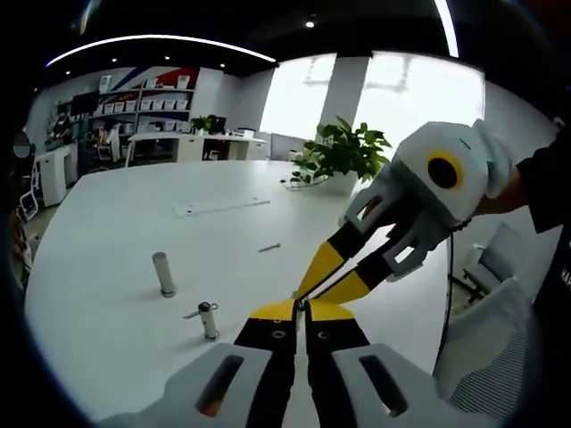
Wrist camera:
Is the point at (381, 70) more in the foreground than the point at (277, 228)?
No
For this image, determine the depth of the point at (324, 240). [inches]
17.7 inches
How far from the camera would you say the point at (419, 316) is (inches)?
10.2 inches
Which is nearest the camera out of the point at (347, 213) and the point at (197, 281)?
The point at (347, 213)
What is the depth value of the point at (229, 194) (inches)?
22.8 inches
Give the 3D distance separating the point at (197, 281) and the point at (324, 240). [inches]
11.8 inches
